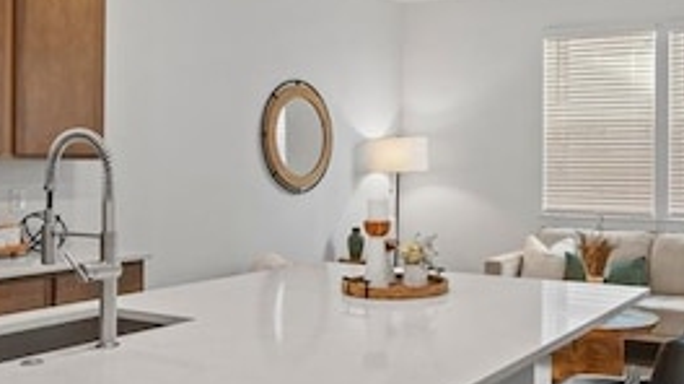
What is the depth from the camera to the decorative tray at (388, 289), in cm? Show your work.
Edges: (341, 288), (448, 290)
True size across the view ≈ 34.8 cm
Apparent size = √((448 − 341)² + (290 − 288)²) = 107 px
Focal length ≈ 870 px
Depth = focal length × true size ÷ apparent size = 870 × 34.8 ÷ 107 = 283.0 cm
